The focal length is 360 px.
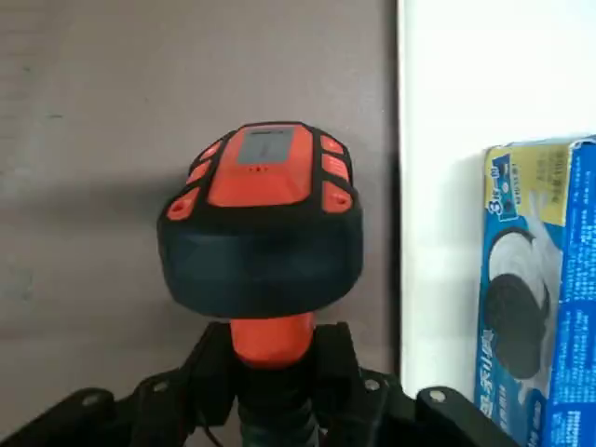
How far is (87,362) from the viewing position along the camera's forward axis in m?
0.234

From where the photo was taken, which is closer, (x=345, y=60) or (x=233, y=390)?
(x=233, y=390)

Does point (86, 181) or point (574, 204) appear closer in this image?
point (574, 204)

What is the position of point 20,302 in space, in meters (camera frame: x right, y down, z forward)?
(-0.179, 0.048, 0.228)

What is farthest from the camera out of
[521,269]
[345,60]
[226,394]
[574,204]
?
[345,60]

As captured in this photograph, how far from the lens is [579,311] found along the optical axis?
0.153 m

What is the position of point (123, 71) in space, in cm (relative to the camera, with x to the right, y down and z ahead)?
(-9.9, -8.7, 19.9)

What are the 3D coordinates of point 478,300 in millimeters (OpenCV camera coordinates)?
(105, 43, 212)

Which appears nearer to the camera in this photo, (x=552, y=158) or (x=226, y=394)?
(x=226, y=394)

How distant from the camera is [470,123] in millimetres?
195

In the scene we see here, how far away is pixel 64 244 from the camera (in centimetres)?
21.9

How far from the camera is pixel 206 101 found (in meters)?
0.200

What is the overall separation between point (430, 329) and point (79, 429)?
18.7 cm

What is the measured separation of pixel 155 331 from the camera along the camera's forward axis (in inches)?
8.94

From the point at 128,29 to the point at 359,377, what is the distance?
20.9cm

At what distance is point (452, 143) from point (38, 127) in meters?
0.235

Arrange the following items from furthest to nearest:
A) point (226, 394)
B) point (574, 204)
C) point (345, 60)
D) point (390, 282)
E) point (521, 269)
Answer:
1. point (390, 282)
2. point (345, 60)
3. point (521, 269)
4. point (574, 204)
5. point (226, 394)

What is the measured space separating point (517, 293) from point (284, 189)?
14.5 cm

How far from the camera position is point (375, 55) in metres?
0.191

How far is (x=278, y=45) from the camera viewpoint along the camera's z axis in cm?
19.2

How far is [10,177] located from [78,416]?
0.190 metres

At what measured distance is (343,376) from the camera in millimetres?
107

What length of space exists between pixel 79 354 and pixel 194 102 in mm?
177
